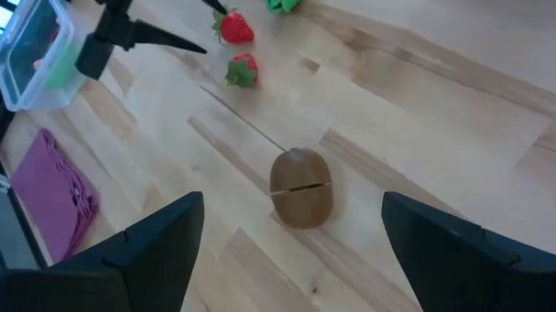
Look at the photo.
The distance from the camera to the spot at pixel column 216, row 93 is 13.3 in.
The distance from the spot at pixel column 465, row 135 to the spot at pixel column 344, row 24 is 5.7 in.
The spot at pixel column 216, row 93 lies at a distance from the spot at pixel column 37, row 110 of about 16.7 in.
